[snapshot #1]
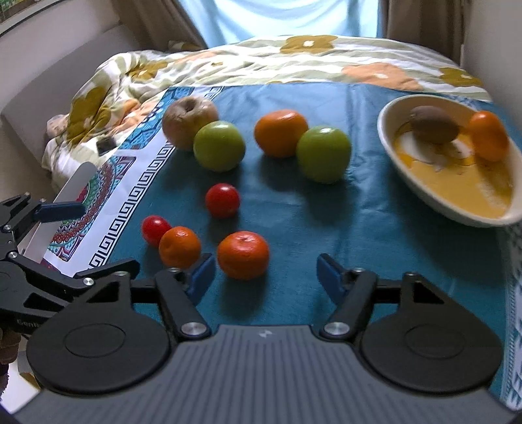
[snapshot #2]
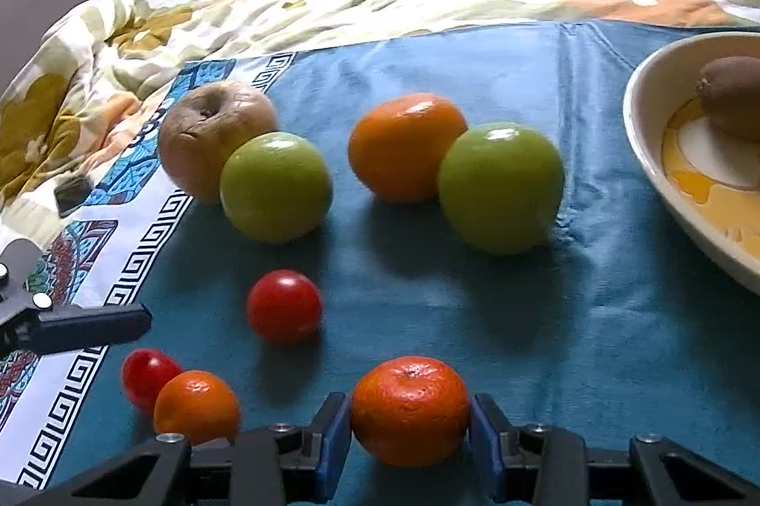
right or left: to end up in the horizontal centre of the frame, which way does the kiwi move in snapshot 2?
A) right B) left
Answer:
B) left
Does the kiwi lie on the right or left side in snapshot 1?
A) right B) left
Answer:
A) right
